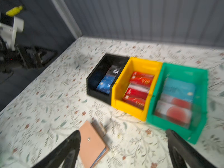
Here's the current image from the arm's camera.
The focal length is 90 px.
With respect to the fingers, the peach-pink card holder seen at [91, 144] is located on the left.
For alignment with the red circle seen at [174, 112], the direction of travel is right.
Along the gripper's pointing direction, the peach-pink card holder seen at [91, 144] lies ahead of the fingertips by 11.0 centimeters.
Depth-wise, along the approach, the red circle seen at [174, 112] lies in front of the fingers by 14.7 centimeters.
